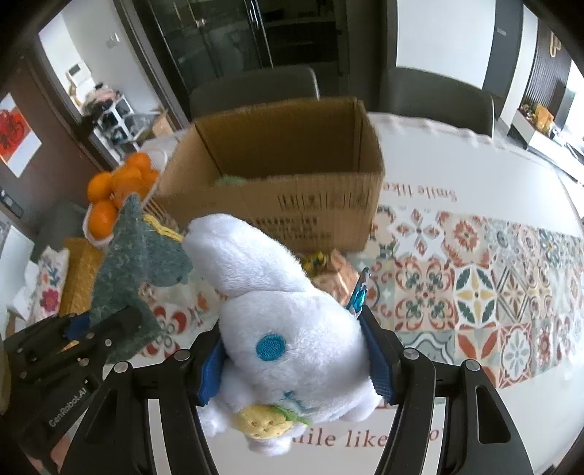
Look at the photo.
[request] What distance separates the spot at column 272, row 263 from the camera? No need to be exact.
[reply] 85 millimetres
[request] When you look at this photo, can you tell me which of the two, the spot at column 400, row 176 or the spot at column 361, row 313, is positioned farther away from the camera that took it?
[reply] the spot at column 400, row 176
[request] What's the z-distance of the spot at column 260, row 400 from the camera? No need to be exact.
[reply] 73 millimetres
